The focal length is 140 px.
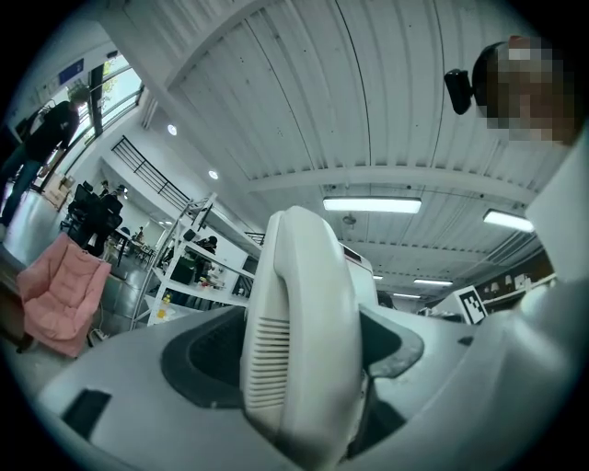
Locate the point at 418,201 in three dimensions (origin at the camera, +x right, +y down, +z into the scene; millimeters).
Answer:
(1358, -383, 1230)

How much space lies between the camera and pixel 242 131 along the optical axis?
151.2 cm

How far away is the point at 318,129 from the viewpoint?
1290mm

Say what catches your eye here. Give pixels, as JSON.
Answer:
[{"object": "handset", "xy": [299, 358]}]

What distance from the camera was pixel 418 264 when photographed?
303.9cm

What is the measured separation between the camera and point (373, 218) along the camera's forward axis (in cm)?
226.6

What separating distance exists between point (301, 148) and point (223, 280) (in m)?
4.800

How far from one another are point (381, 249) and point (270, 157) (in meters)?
2.950

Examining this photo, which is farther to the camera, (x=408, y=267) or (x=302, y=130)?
(x=408, y=267)

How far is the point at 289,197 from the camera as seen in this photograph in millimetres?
2504

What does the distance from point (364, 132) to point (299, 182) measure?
3.350 feet

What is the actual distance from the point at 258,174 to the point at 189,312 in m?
2.301

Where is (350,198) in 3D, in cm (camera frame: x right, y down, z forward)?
(65.7, -46.4, 159.8)

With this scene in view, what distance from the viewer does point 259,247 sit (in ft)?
6.742

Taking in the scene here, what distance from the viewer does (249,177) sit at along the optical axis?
2.287 metres

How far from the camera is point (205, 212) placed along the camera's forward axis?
124.6 cm

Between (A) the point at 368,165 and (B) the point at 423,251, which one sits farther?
(B) the point at 423,251

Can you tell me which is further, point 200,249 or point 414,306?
point 414,306
